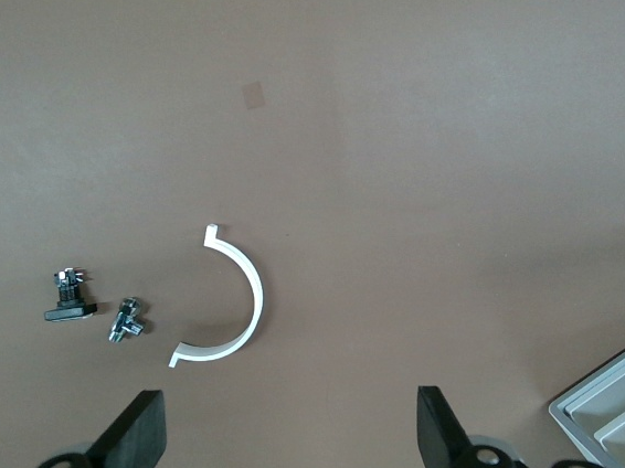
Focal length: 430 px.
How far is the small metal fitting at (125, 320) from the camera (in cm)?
53.4
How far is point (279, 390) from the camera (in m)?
0.575
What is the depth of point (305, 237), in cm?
54.2
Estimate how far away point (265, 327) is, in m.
0.561
